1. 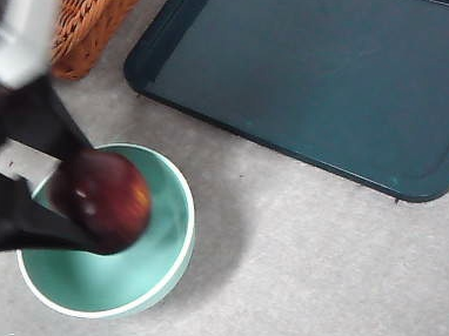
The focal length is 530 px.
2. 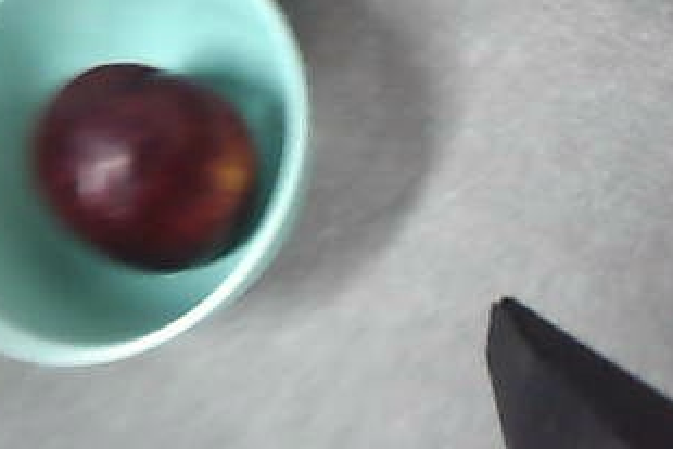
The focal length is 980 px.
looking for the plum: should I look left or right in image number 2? Left.
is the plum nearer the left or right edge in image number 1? Left.
